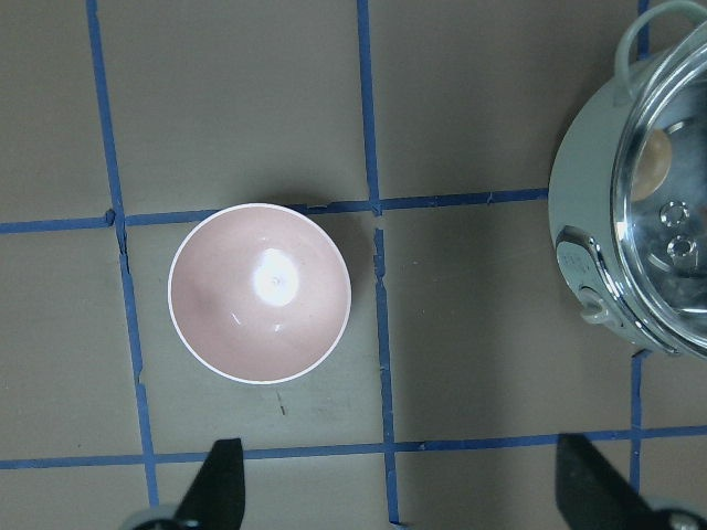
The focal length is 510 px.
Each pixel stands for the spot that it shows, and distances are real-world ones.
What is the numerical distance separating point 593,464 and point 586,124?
33.6 cm

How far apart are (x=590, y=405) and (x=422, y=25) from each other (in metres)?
0.384

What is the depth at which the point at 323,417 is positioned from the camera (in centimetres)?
49.8

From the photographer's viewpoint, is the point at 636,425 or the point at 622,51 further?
the point at 636,425

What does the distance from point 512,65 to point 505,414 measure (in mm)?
322

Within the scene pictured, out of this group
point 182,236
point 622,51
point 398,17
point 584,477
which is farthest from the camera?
point 182,236

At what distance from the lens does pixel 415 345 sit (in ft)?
1.593

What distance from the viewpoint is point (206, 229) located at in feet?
1.401

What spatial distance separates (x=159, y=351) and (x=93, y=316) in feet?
0.232

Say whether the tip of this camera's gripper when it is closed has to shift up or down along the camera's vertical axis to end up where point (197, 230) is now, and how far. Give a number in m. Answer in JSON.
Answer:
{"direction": "up", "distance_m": 0.088}

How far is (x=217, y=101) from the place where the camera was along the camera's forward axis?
45.7 cm

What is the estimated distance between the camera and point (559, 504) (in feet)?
0.473

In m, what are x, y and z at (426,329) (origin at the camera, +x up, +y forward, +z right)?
(-0.059, 0.483, 0.066)

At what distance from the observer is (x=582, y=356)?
1.585 ft

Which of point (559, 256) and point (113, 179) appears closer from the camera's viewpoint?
point (559, 256)

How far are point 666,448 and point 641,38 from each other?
38.3cm

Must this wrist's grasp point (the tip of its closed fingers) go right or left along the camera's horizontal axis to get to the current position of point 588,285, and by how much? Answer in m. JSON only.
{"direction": "right", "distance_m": 0.162}

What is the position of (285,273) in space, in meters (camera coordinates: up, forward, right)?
(-0.006, 0.472, -0.065)

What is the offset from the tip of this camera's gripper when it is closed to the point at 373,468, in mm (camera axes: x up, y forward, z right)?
(-141, 343, 5)

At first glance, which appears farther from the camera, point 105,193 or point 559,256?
point 105,193

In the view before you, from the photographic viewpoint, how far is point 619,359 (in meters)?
0.483

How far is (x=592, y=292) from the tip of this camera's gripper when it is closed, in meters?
0.276

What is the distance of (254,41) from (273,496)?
1.414 feet

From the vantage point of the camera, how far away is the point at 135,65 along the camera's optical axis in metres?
0.454

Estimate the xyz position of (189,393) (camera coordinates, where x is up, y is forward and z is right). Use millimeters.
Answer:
(-123, 497, -162)

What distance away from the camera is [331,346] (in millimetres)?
421

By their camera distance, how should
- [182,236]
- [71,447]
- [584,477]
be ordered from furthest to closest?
[71,447], [182,236], [584,477]
